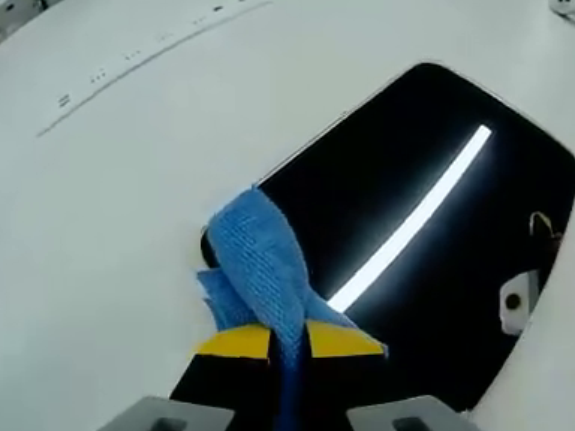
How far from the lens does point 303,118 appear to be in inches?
7.80

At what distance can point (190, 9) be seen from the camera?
31.0 centimetres

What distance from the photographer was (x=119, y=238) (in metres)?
0.17

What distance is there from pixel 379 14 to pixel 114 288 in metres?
0.33

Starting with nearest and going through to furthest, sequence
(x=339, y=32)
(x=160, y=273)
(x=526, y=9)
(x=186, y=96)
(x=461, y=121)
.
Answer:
(x=160, y=273) < (x=461, y=121) < (x=186, y=96) < (x=339, y=32) < (x=526, y=9)

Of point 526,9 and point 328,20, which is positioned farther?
point 526,9

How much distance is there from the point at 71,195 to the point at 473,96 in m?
0.30

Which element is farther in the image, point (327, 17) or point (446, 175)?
point (327, 17)

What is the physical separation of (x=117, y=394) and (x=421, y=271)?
160 millimetres

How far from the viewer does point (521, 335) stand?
0.12 meters

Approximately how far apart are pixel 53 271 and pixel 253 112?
6.71 inches

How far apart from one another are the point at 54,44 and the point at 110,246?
41.5 cm

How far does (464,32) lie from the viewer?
0.25m

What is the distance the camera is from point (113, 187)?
0.603ft

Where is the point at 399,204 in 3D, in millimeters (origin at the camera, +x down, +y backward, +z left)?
(-5, -157, -58)

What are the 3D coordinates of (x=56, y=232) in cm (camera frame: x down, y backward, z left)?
(1.5, -17.0, 15.3)

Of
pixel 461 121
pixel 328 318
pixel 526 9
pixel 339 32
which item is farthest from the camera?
pixel 526 9

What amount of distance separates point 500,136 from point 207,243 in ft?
0.64

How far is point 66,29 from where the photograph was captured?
36.3 centimetres

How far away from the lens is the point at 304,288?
0.12 meters

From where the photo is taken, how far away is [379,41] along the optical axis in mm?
242

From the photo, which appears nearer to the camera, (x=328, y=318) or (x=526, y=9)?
(x=328, y=318)

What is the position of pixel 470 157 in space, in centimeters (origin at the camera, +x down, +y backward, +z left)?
(-3.3, -16.7, -11.2)
